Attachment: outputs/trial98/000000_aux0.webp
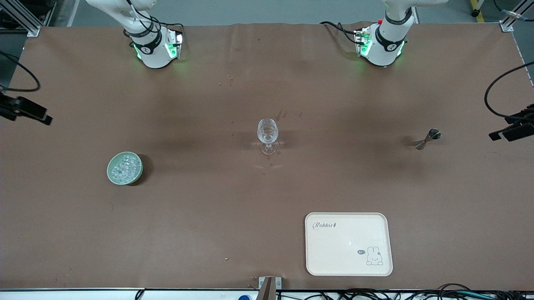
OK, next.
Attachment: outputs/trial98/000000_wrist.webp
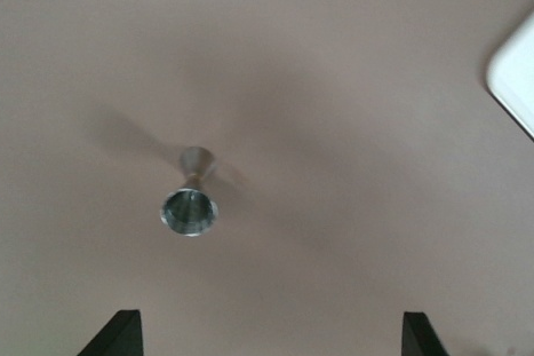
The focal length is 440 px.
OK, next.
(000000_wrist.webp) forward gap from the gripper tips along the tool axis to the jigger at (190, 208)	0.236 m.
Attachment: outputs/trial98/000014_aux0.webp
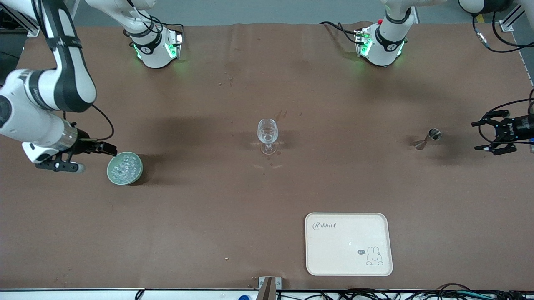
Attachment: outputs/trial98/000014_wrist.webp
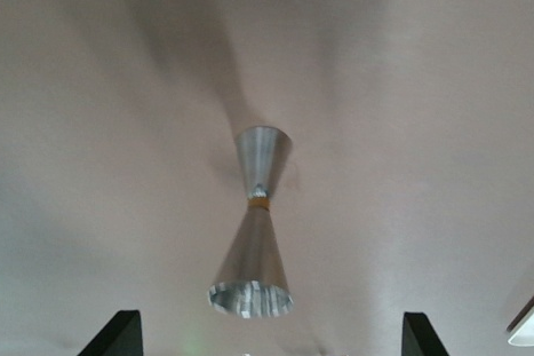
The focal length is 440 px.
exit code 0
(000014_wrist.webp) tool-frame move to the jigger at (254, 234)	0.016 m left; 0.017 m up; 0.096 m forward.
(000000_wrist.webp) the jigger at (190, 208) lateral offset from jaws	0.088 m left.
